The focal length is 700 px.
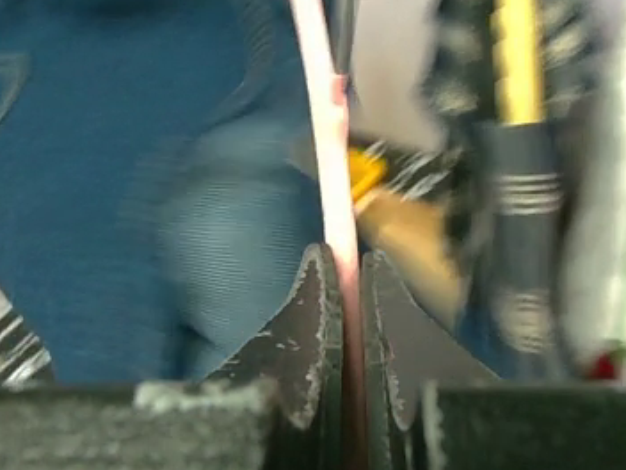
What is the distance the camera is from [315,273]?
0.409ft

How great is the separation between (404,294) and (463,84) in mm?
426

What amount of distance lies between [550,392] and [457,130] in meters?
0.454

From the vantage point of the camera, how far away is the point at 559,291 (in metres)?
0.405

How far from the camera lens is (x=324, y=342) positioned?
93mm

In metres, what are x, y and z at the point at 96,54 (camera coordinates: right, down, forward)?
(-0.095, -0.080, 0.307)

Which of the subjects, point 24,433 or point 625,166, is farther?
point 625,166

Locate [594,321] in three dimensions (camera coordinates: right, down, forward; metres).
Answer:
(0.158, 0.048, 0.385)

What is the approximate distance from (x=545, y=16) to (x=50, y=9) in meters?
0.373

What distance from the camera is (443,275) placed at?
855mm

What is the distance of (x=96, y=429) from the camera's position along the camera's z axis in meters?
0.035

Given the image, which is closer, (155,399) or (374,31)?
(155,399)

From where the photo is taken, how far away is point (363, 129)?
1088mm

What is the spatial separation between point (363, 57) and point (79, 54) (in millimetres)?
703

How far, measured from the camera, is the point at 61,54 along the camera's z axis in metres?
0.325

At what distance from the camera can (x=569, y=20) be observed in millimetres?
507
